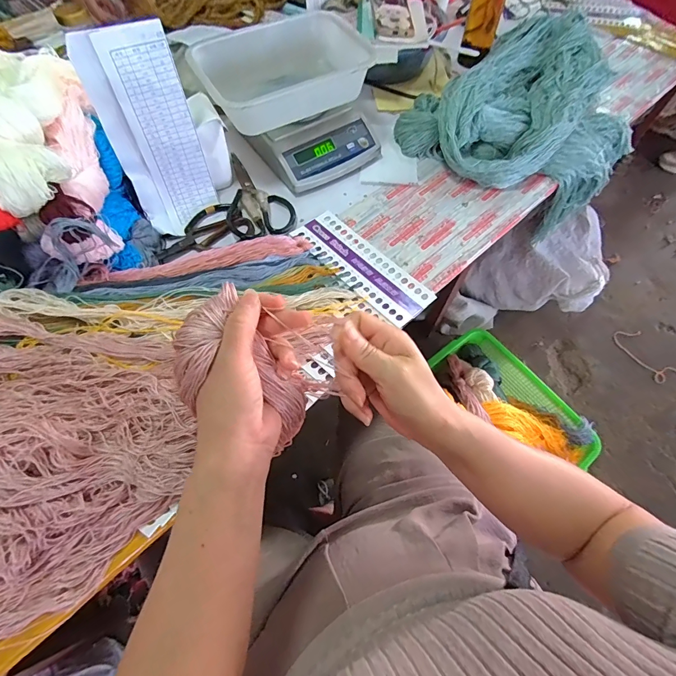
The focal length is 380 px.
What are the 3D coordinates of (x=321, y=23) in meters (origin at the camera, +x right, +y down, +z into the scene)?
(-0.029, -0.553, 0.668)

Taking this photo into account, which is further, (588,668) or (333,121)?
(333,121)

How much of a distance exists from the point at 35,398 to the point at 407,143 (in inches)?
27.29

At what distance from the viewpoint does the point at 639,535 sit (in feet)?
1.00

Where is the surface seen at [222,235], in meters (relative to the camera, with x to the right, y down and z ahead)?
(-0.189, -0.167, 0.616)

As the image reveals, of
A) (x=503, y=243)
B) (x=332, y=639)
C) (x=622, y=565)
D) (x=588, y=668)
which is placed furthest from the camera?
(x=503, y=243)

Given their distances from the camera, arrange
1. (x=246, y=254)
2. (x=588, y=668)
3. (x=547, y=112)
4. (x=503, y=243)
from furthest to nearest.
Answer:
(x=503, y=243) → (x=547, y=112) → (x=246, y=254) → (x=588, y=668)

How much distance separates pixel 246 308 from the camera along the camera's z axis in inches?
11.00

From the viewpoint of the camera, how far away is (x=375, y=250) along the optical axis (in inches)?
23.83

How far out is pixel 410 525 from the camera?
1.498 ft

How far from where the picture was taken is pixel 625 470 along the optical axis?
1.08 m

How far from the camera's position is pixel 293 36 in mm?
677

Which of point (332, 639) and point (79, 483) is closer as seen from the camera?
point (332, 639)

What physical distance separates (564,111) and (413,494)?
26.97 inches

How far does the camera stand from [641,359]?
1235mm

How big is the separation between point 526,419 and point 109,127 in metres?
1.06

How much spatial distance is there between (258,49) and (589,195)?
67.3cm

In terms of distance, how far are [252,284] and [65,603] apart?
0.41 meters

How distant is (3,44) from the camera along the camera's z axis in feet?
2.69

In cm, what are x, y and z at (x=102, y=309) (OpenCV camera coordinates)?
(-29.9, -3.6, 48.1)

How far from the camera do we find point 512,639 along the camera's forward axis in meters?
0.25

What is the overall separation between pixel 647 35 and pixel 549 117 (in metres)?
0.56

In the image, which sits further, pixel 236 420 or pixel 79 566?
pixel 79 566
